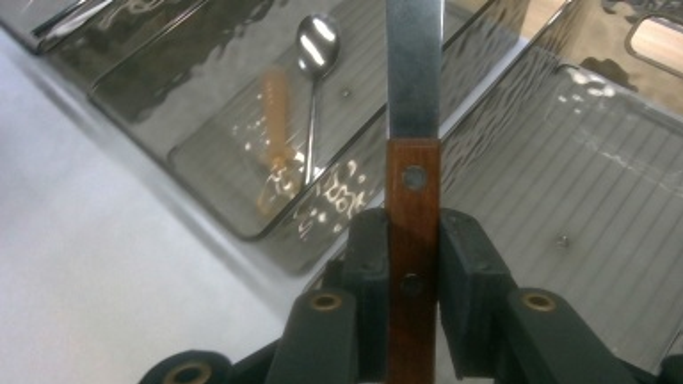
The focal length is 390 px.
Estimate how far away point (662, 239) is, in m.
0.233
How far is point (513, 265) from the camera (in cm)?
23.5
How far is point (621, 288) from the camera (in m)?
0.224
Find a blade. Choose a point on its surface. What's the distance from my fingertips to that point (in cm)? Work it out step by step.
Where the fingertips would meet: at (407, 236), depth ≈ 11.2 cm
Blade: at (417, 57), depth ≈ 8.2 cm
Forward = object depth - fingertip depth = 8.2 - 11.2 = -3.0 cm
Right of the fingertips ≈ 0.0 cm
Down from the fingertips ≈ -4.0 cm
Straight-line distance = sqrt(forward^2 + right^2 + down^2) = sqrt((-3.0)^2 + 0.0^2 + (-4.0)^2) = 5.0 cm
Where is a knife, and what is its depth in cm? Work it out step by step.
Pixel: (417, 208)
Edges: (389, 213), (439, 213)
Span in pixels = 439 - 389 = 50 px
Actual span ≈ 1.1 cm
Distance from the camera = focal length * actual span / span in pixels = 390 * 1.1 / 50 = 8.6 cm
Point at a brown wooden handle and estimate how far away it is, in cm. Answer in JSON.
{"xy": [411, 185], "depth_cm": 8.4}
